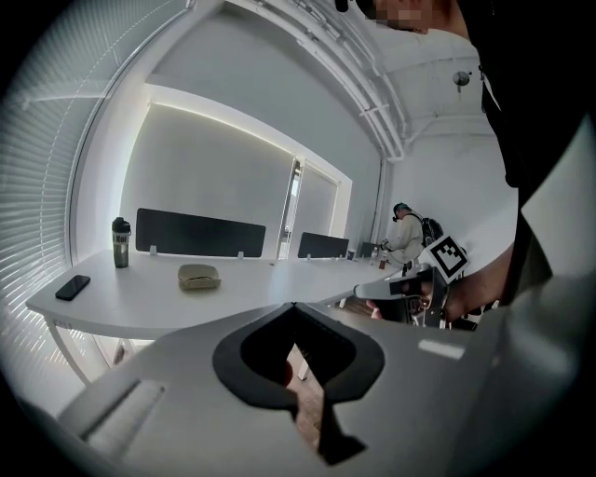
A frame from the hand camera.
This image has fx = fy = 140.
The small case at pixel (197,277) — depth? Use centimeters. Leave out the unit.
49.1
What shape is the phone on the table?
The phone is a flat rectangle with rounded corners.
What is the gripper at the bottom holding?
Nothing
How far off is the spot at (411,166) from whoever took this picture? Use centimeters. Leave out the unit.
261.7
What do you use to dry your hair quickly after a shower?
A hair dryer
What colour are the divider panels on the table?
The divider panels are dark grey.
